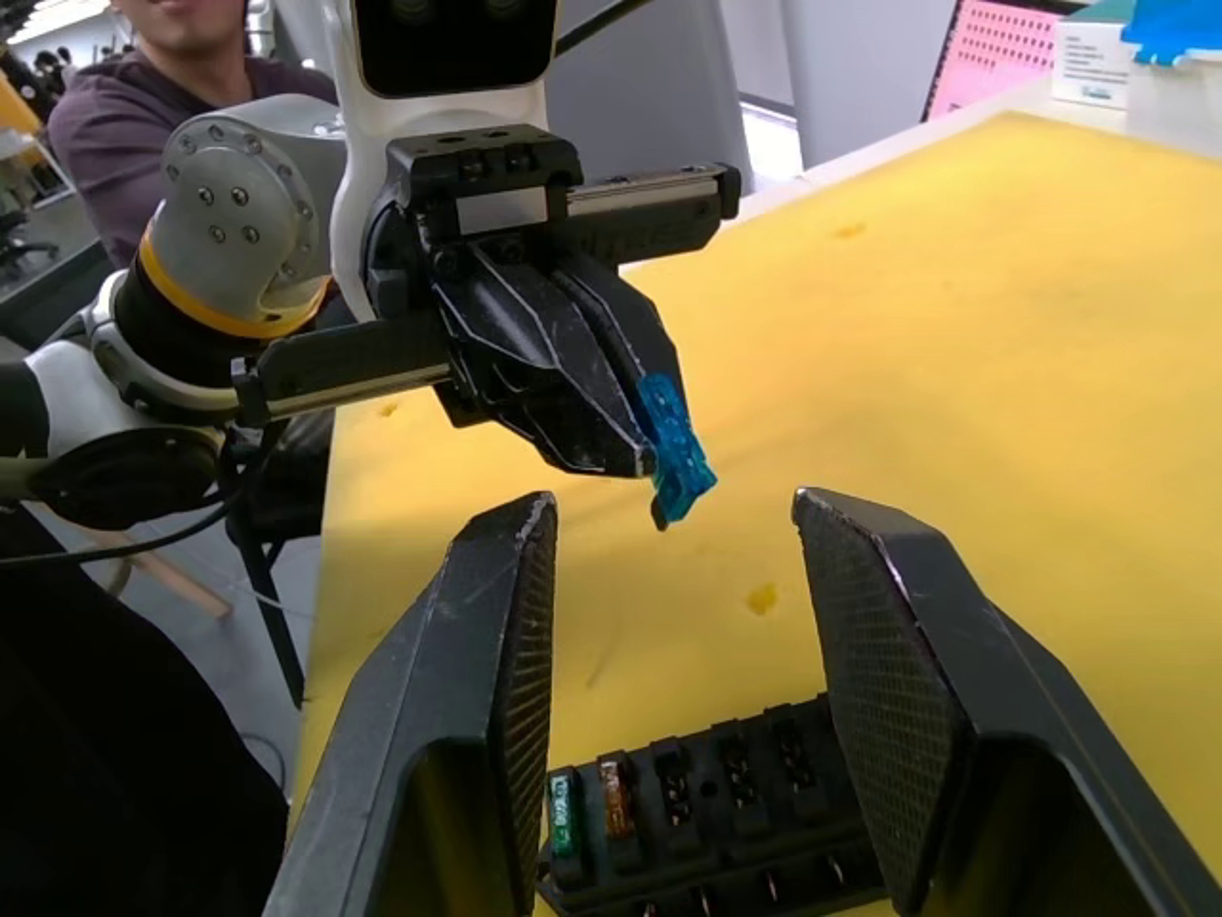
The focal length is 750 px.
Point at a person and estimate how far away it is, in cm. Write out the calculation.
Location: (134, 75)
Opposite edges: (69, 172), (247, 32)
Size in pixels = √((247 - 69)² + (172 - 32)²) = 226 px
True size ≈ 27.1 cm
Depth = focal length · true size / size in pixels = 750 · 27.1 / 226 = 89.9 cm
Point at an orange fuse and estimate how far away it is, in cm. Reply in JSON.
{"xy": [617, 793], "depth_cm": 18.9}
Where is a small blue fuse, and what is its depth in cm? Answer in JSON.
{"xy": [671, 459], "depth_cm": 9.2}
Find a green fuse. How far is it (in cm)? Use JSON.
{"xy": [562, 812], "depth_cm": 18.6}
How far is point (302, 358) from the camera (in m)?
0.150
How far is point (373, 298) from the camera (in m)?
0.162
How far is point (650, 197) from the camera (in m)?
0.166
